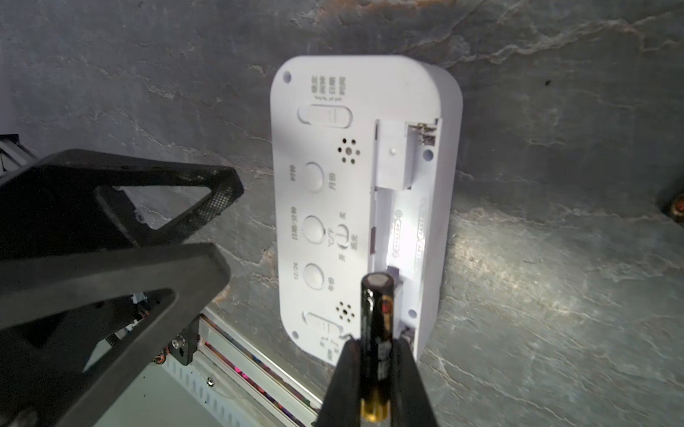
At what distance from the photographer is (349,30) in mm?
146

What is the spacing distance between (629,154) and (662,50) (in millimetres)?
35

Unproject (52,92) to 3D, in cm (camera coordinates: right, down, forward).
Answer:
(-30.2, -11.9, 33.3)

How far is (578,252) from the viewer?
0.121m

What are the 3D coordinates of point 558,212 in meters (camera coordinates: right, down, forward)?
(0.096, 0.000, 0.121)

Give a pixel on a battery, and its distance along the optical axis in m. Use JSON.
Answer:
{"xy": [376, 313], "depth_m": 0.086}

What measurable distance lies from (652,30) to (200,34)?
239 mm

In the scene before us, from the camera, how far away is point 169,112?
24.1 centimetres

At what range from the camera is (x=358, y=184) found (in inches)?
4.56

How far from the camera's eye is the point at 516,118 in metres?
0.119

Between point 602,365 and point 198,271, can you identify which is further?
point 602,365

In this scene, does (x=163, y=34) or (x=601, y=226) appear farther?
(x=163, y=34)

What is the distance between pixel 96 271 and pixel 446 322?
0.154m

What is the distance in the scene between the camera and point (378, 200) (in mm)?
115

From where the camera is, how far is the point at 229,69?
196 mm

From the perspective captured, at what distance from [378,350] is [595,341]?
0.379 feet

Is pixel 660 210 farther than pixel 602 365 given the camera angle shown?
No

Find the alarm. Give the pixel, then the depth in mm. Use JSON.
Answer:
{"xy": [335, 210], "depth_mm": 126}

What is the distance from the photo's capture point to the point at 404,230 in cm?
11.6
